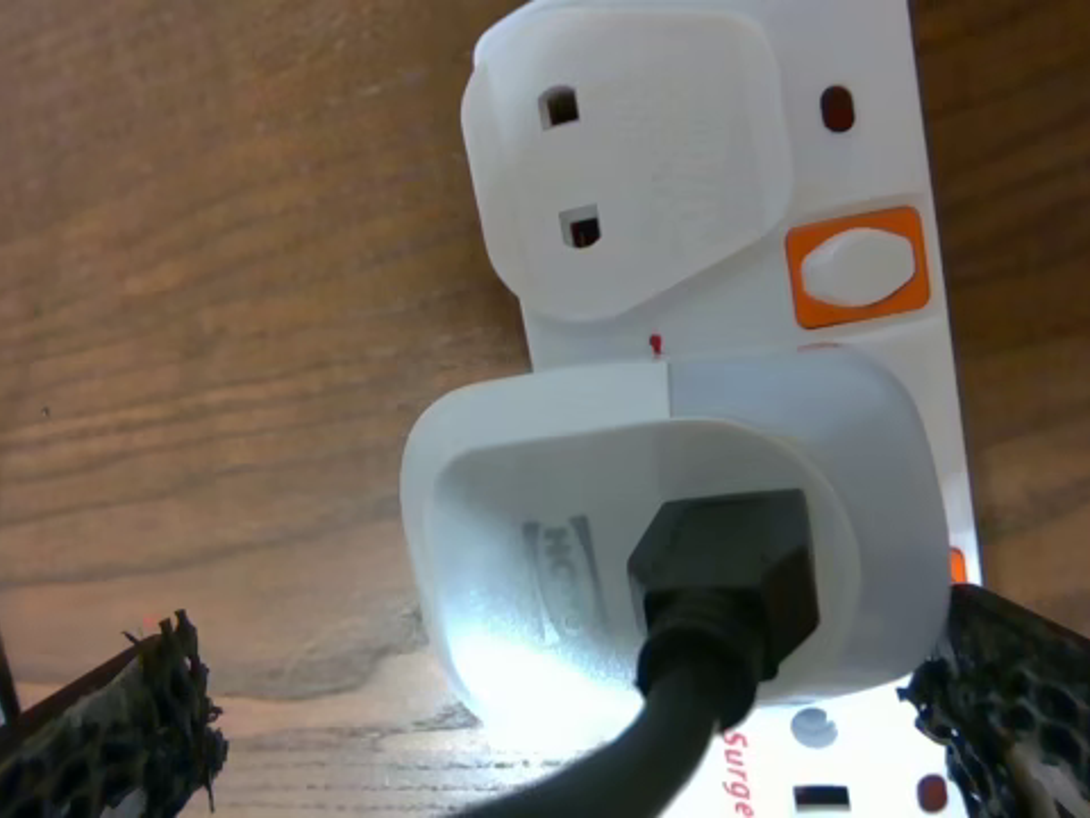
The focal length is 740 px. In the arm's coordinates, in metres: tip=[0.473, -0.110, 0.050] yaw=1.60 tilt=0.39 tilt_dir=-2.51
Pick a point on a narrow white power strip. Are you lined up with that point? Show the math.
Narrow white power strip: at (691, 128)
Going straight down, the gripper lands at: (537, 669)
Gap right in the image ≈ 0.016 m
Gap up in the image ≈ 0.075 m
Image right, in the arm's axes = (cos(yaw), sin(yaw)) = (cos(1.60), sin(1.60)) = (-0.029, 1.000)
Image up, in the arm's axes = (-sin(yaw), cos(yaw)) = (-1.000, -0.029)
Move = gap right × image right + gap up × image up = 0.016 × (-0.029, 1.000) + 0.075 × (-1.000, -0.029) = (-0.075, 0.014) m
Goal = tip + move = (0.473, -0.110) + (-0.075, 0.014) = (0.398, -0.096) m
Length of the move = √((-0.075)² + 0.014²) = 0.076 m
Lined up (within 0.02 m)? 0.076 ≥ 0.02, so no
